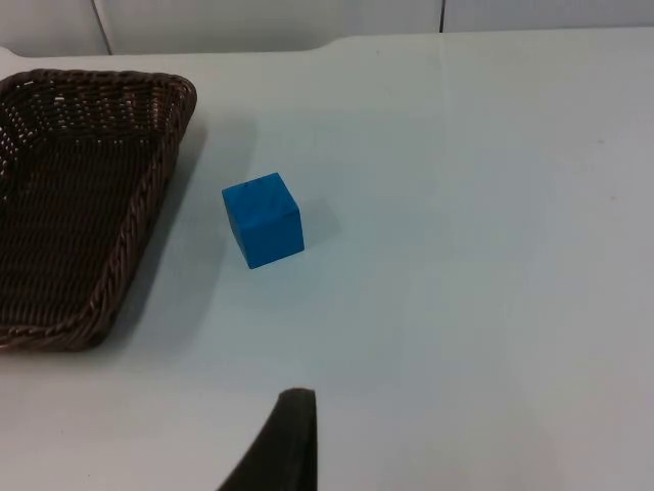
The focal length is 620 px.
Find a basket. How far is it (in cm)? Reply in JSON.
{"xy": [83, 205], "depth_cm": 55.2}
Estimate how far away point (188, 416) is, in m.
0.43
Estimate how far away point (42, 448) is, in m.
0.42
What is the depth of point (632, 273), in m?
0.49
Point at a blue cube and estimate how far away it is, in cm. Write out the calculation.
Position in the image: (264, 219)
Edge pixels: (252, 180), (278, 258)
Size in the image = √((278 - 252)² + (258 - 180)²) = 82 px
Physical size ≈ 6.7 cm
Depth = focal length · physical size / size in the image = 620 · 6.7 / 82 = 50.7 cm
